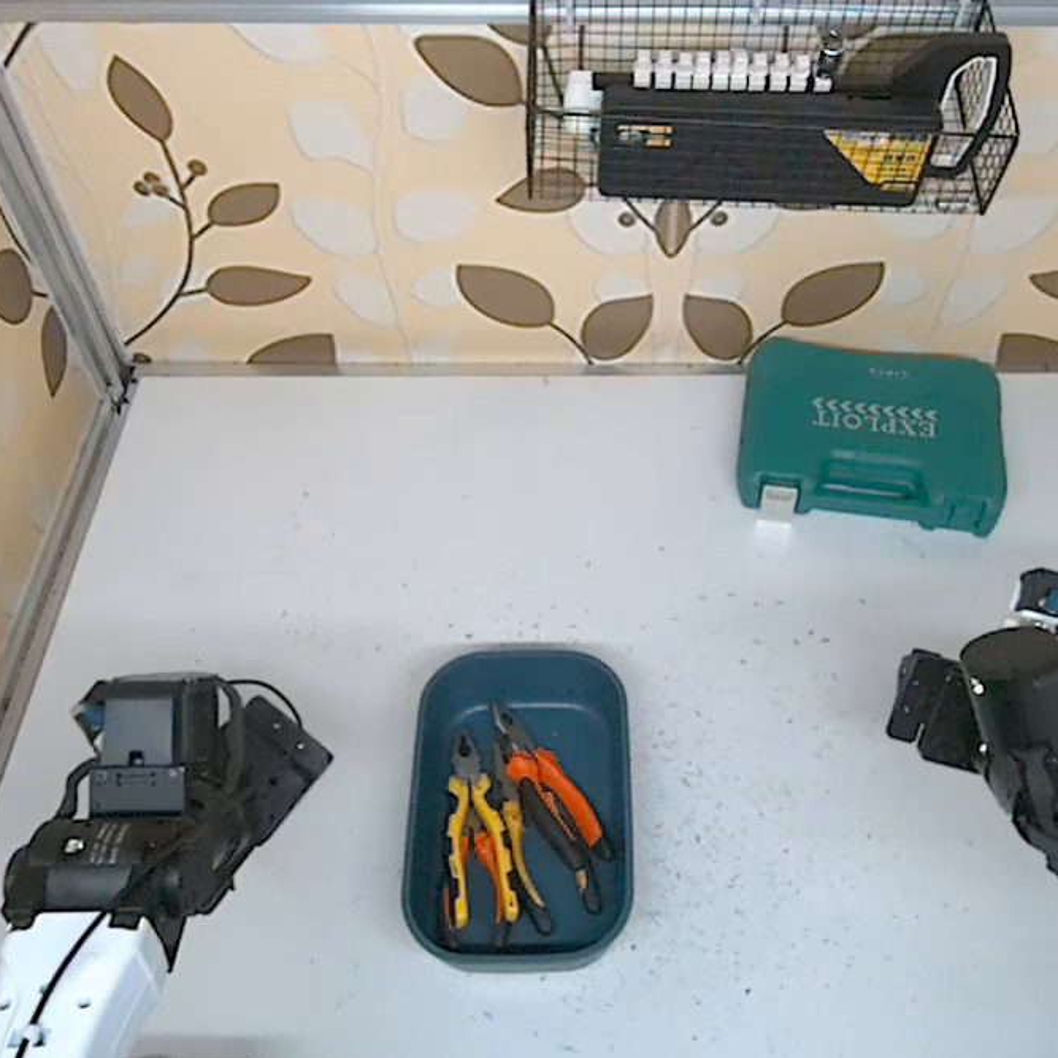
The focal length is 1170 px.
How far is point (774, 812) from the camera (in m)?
0.924
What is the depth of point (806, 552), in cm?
109.4
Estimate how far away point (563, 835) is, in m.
0.876
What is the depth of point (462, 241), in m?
1.141
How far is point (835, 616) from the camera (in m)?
1.040
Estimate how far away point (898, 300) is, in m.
1.199
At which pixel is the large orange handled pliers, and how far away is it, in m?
(549, 790), 0.917 m
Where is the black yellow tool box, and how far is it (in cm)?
(868, 138), 85.3 cm
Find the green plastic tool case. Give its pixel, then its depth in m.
(824, 427), 1.122 m
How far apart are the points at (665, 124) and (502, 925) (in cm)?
59.1
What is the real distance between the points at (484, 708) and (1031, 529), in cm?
54.7
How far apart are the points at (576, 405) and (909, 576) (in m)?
0.380
